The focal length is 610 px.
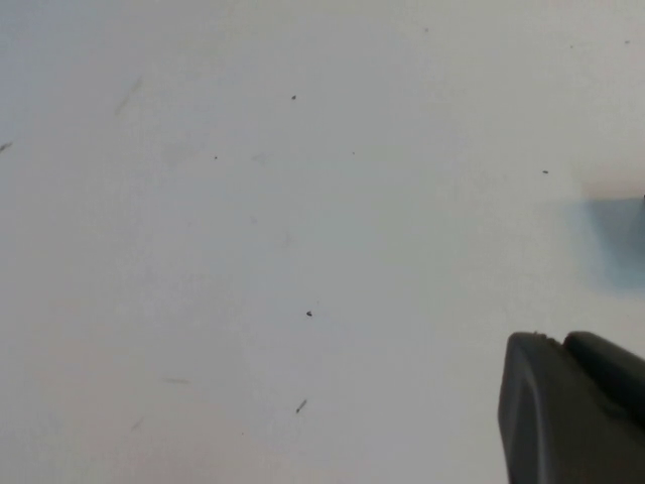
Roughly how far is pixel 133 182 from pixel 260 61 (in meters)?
0.197

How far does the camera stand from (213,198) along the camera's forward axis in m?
0.426

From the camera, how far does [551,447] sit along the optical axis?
69 millimetres

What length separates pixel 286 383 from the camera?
0.990 ft

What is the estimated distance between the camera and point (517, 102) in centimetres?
46.5

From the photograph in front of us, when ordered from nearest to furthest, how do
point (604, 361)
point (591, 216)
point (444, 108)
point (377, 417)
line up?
1. point (604, 361)
2. point (377, 417)
3. point (591, 216)
4. point (444, 108)

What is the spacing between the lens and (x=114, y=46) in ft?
2.105

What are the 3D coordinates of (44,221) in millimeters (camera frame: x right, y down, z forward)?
(-192, -20, 430)

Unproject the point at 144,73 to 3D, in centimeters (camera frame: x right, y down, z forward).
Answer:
(-16.7, -17.0, 58.8)

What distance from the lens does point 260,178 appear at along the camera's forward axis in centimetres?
43.5

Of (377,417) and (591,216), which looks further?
(591,216)

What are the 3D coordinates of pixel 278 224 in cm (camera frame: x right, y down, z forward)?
(-2.6, -1.7, 39.5)

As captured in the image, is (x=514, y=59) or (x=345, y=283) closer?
(x=345, y=283)

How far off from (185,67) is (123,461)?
412 millimetres

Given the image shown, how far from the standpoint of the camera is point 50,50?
65.5 cm

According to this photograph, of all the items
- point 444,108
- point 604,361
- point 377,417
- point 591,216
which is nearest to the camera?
point 604,361

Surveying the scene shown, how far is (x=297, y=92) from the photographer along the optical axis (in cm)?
52.3

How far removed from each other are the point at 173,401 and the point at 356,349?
94 millimetres

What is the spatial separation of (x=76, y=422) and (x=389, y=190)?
9.19 inches

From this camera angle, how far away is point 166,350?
32.8 cm

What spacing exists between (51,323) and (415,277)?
0.693 feet

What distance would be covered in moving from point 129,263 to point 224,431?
14.5 cm

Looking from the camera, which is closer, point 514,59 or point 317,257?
point 317,257
